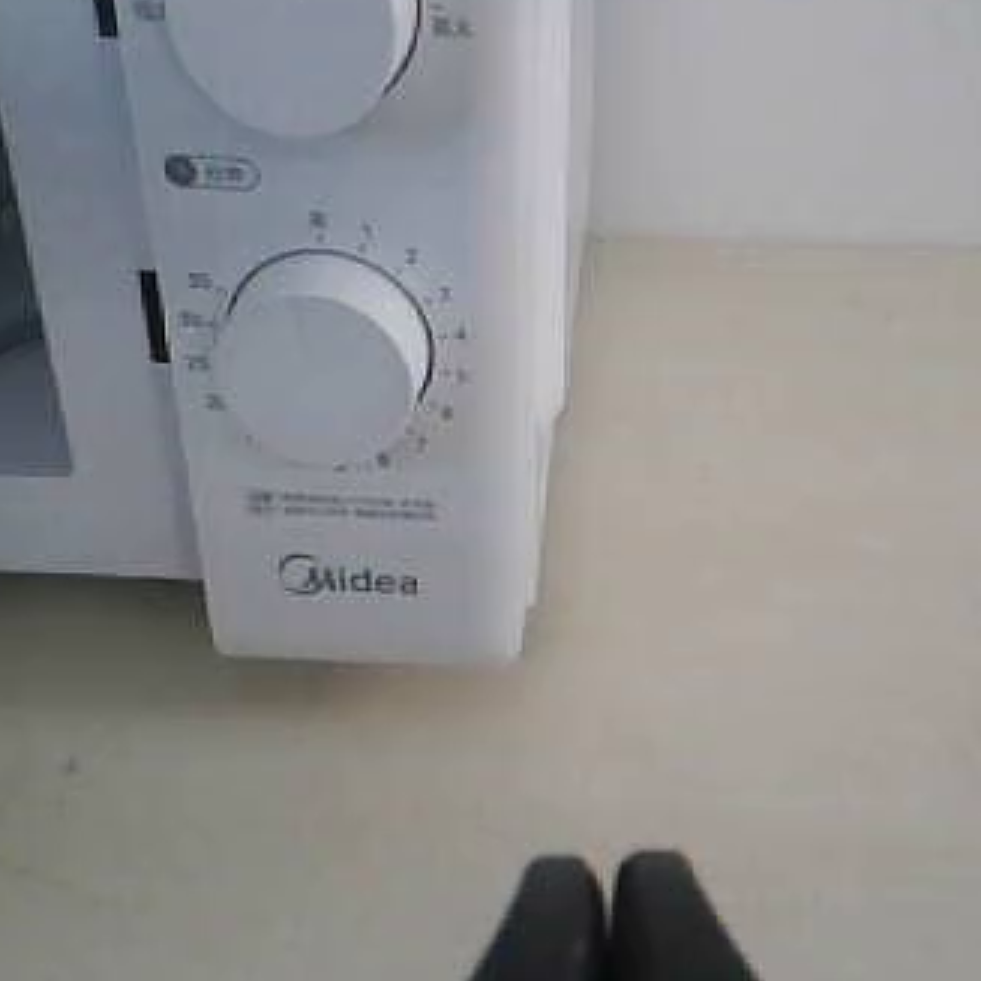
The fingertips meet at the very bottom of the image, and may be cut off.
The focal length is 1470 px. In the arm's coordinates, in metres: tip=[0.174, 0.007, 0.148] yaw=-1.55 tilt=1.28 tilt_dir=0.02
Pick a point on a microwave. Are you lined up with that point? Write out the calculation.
Microwave: pixel (496, 481)
Going straight down, the gripper lands: below the picture
Error right in the picture ≈ -0.025 m
Error up in the picture ≈ 0.212 m
Picture right, in the arm's axes = (cos(yaw), sin(yaw)) = (cos(-1.55), sin(-1.55)) = (0.021, -1.000)
Picture up, in the arm's axes = (-sin(yaw), cos(yaw)) = (1.000, 0.021)
Move = error right × picture right + error up × picture up = -0.025 × (0.021, -1.000) + 0.212 × (1.000, 0.021) = (0.211, 0.029) m
Goal = tip + move = (0.174, 0.007) + (0.211, 0.029) = (0.385, 0.036) m
Distance to move = √(0.211² + 0.029²) = 0.213 m
Lined up (within 0.02 m)? 0.213 ≥ 0.02, so no
